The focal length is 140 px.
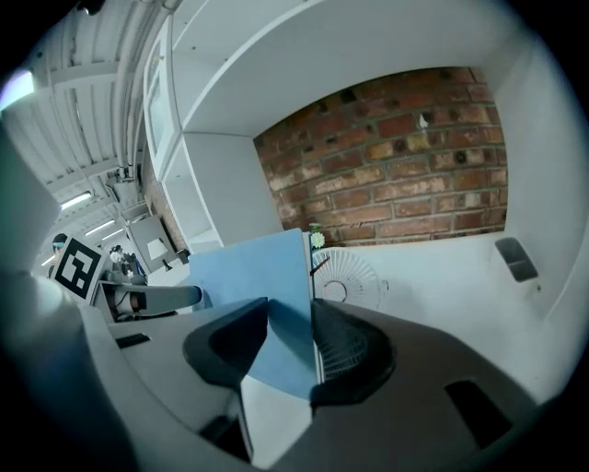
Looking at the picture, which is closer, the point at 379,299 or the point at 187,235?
the point at 379,299

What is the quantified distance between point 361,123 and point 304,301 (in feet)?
1.43

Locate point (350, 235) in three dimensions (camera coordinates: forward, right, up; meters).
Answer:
(0.451, 0.194, -0.013)

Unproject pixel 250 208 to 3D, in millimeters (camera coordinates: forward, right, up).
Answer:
(365, -114, 62)

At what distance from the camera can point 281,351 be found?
0.10 meters

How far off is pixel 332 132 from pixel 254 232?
0.36m

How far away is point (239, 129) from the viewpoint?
31.8 cm

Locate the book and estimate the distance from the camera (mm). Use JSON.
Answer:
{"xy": [253, 273], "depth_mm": 110}

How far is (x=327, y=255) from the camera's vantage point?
0.744ft

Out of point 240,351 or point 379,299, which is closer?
point 240,351

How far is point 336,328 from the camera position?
0.07m

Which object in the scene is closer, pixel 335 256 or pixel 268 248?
pixel 268 248

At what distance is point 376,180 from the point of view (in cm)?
34.4

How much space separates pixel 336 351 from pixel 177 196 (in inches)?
23.51

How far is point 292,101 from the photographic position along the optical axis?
263mm

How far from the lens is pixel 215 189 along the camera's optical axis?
11.22 inches

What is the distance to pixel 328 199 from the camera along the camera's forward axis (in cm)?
44.0

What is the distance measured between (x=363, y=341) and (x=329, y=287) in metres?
0.17
